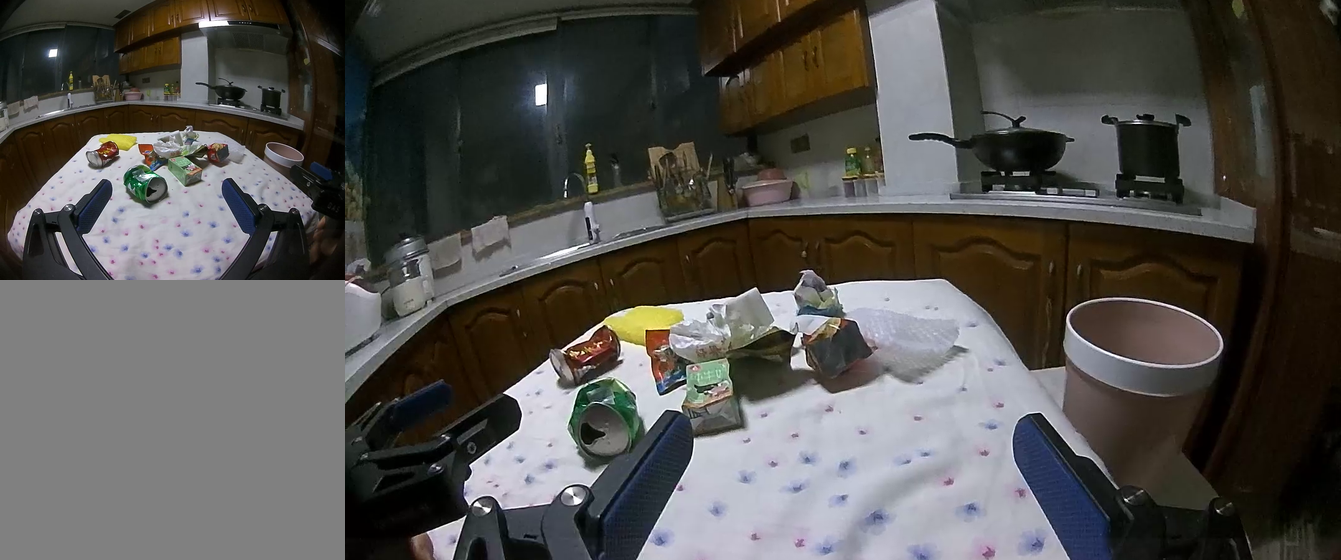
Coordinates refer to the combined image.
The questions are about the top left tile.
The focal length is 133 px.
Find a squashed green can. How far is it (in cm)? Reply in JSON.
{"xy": [145, 185], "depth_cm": 21.8}
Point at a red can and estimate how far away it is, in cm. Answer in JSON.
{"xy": [103, 153], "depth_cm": 34.3}
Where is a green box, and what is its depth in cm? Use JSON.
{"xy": [185, 170], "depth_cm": 29.8}
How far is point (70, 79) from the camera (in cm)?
126.0
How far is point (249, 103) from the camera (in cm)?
122.8
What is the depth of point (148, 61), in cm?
154.3
